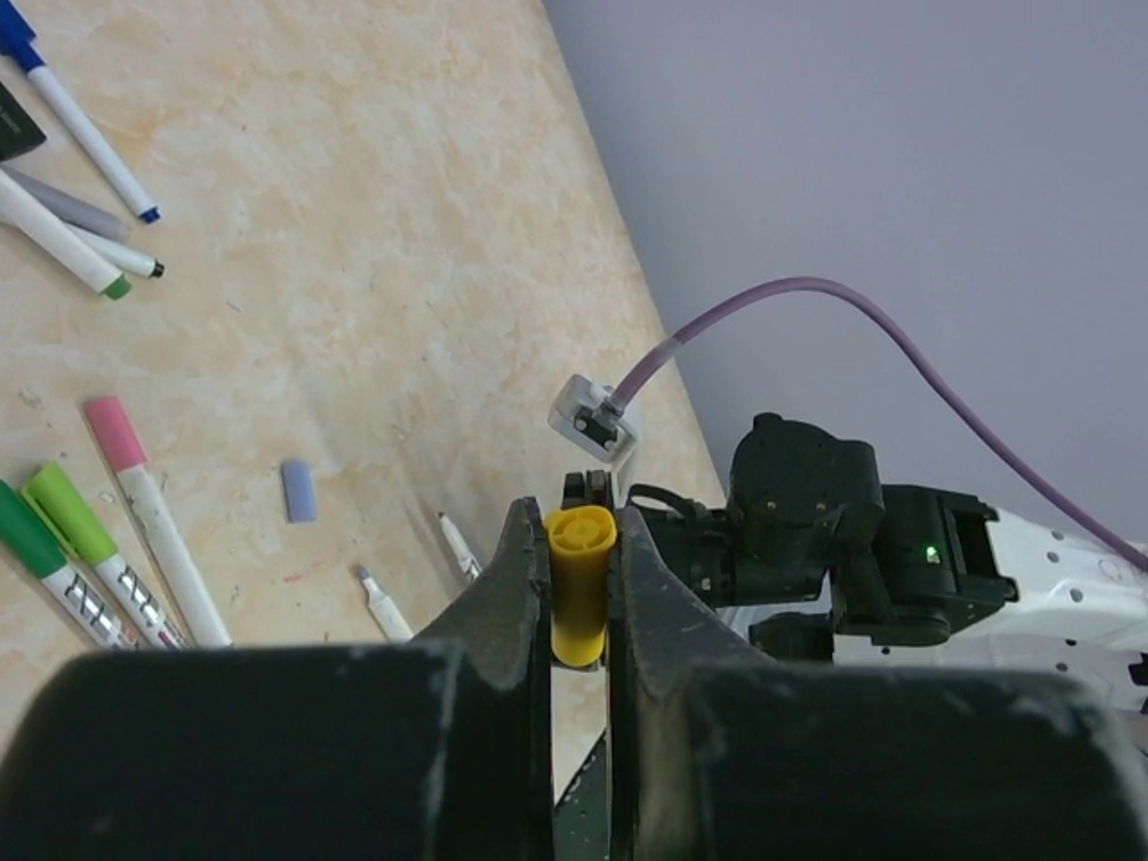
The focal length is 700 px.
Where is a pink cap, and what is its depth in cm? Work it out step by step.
Position in the image: (104, 413)
Endpoints: (98, 399), (130, 467)
Apparent size = √((130 - 98)² + (467 - 399)²) = 75 px
Actual size ≈ 3.1 cm
Depth = focal length × actual size / apparent size = 700 × 3.1 / 75 = 28.9 cm
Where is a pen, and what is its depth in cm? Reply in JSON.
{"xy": [49, 494], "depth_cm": 26.0}
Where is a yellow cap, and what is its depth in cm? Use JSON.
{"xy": [580, 533], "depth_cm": 12.3}
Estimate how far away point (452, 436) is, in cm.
47.0
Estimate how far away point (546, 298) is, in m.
0.612
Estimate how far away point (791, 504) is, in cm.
32.1
